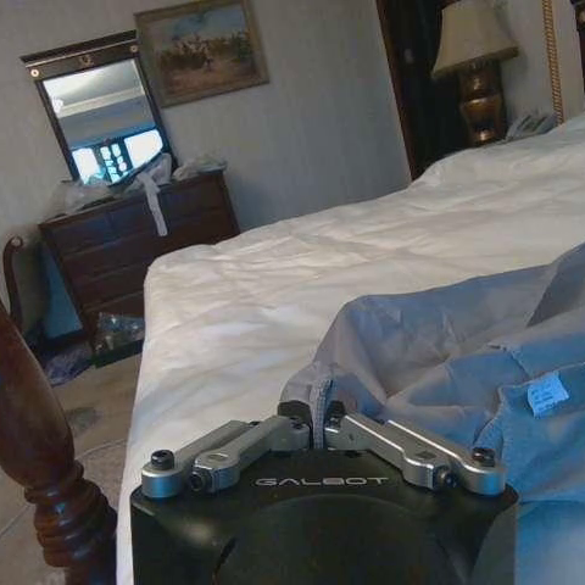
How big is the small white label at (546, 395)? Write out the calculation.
True size ~ 2.0 cm
Endpoints: (538, 378), (553, 409)
Apparent size = sqrt((553 - 538)**2 + (409 - 378)**2) = 34 px
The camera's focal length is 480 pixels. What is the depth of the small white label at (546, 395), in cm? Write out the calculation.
Distance = focal length * true size / apparent size = 480 * 2.0 / 34 = 28.2 cm
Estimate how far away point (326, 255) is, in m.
1.038
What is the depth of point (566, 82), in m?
2.318
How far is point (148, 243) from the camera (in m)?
3.074
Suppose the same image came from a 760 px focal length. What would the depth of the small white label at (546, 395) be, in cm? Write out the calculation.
Distance = focal length * true size / apparent size = 760 * 2.0 / 34 = 44.7 cm
